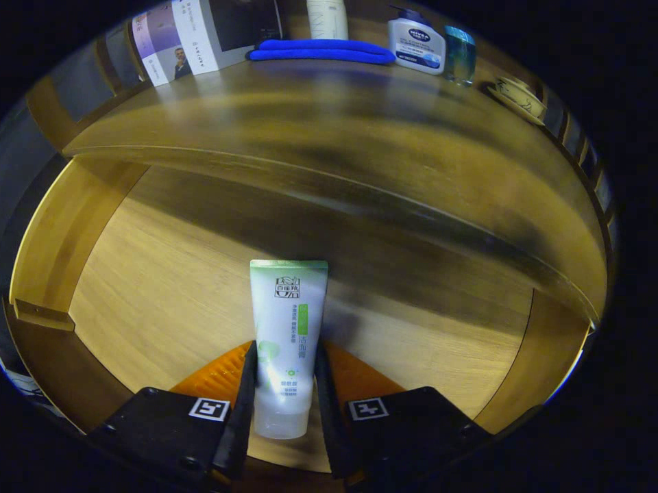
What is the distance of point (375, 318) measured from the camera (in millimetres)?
160

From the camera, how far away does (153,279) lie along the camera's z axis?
0.522 ft

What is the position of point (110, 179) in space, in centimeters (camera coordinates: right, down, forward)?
(-24.3, -9.6, 15.3)

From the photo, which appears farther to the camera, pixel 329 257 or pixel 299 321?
pixel 329 257

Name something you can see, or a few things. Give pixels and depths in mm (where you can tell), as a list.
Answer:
- white-and-green tube (288, 329): 105 mm
- box (203, 34)
- pale bottle (327, 17)
- saucer (523, 112)
- white pump bottle (417, 44)
- blue-green bottle (459, 53)

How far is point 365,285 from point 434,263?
6.8 centimetres

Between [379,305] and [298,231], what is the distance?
0.096m

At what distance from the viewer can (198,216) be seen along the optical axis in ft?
0.624

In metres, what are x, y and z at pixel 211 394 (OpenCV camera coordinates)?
(-0.044, 0.069, 0.062)

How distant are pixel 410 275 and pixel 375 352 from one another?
0.075m

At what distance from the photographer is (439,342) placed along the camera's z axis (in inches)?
5.97

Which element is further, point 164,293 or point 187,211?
point 187,211

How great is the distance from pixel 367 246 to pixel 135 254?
9.06 inches

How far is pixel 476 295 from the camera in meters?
0.171

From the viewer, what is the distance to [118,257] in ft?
0.540

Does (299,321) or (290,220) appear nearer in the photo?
(299,321)

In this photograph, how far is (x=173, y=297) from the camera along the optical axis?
15.4cm

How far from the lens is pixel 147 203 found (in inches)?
7.69
